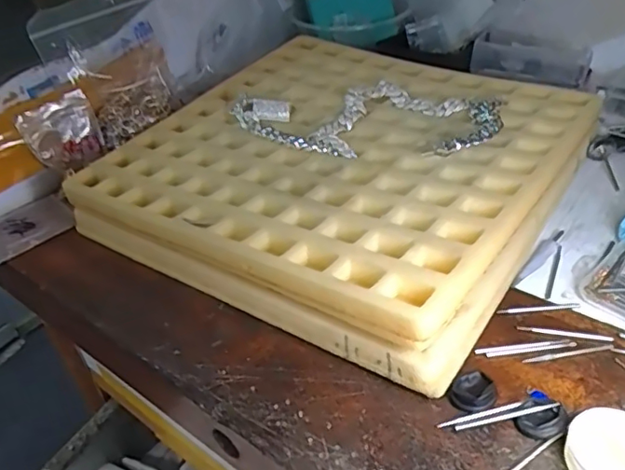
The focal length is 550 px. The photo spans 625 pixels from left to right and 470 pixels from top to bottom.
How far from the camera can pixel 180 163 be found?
0.354 metres

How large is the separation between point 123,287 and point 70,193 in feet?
0.257

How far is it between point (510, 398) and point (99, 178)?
0.270 meters

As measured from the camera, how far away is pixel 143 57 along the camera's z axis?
41.2 cm

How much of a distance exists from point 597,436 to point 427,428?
0.063 metres

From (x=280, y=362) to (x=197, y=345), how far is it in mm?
44

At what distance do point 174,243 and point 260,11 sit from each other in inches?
11.14

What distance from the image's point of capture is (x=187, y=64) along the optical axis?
0.459 meters

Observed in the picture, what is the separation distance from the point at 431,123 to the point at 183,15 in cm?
21.7

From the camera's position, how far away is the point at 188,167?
0.350 metres

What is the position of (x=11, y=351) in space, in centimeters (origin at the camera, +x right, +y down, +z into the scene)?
(-85.0, 32.8, 158.0)

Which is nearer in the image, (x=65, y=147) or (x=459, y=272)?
(x=459, y=272)

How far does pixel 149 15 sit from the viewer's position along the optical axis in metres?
0.419

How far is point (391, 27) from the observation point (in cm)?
49.4

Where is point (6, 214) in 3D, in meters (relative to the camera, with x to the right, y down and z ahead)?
(-0.209, -0.013, 0.383)

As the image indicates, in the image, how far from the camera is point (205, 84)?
0.442 m

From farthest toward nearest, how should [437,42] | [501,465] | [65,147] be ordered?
[437,42] → [65,147] → [501,465]

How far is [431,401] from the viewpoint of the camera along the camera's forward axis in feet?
0.769

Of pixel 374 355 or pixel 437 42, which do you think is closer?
pixel 374 355

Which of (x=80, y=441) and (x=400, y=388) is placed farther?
(x=80, y=441)

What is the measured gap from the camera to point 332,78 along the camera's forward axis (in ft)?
1.444

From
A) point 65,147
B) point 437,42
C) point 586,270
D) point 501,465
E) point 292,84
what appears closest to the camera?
point 501,465

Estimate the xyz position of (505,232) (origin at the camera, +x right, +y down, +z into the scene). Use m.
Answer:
(0.093, -0.001, 0.266)
